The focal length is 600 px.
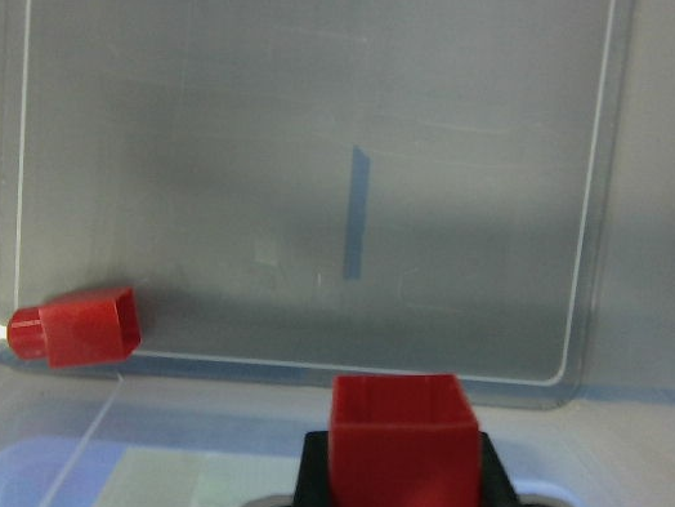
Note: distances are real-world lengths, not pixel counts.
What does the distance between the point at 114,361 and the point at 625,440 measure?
293 millimetres

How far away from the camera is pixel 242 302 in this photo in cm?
33.1

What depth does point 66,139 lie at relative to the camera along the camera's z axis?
315mm

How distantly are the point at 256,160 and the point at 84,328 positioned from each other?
12.0 centimetres

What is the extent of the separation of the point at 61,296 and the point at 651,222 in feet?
1.08

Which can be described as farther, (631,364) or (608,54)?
(631,364)

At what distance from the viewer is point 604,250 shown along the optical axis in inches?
13.30

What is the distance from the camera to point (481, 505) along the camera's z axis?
0.13 metres

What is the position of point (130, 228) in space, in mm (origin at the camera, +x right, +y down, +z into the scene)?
(-110, -13, 323)

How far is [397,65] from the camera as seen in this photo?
1.045 feet

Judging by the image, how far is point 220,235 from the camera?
32.5cm

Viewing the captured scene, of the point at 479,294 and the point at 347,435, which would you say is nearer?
the point at 347,435

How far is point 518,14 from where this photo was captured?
318mm

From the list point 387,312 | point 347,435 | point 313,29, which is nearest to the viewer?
point 347,435

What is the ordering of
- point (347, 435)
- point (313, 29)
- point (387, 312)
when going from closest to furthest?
point (347, 435) → point (313, 29) → point (387, 312)

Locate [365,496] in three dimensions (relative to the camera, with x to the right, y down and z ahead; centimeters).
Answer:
(0.6, 5.2, 13.0)

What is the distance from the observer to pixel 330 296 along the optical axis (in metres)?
0.33

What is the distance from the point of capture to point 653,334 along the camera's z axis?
0.35 metres

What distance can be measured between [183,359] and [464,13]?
24.2 cm

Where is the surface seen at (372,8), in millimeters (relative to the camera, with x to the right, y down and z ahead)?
(19, -130, 314)

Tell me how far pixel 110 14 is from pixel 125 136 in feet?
0.20

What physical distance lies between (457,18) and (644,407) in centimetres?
25.1

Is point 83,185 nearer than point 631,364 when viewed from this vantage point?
Yes
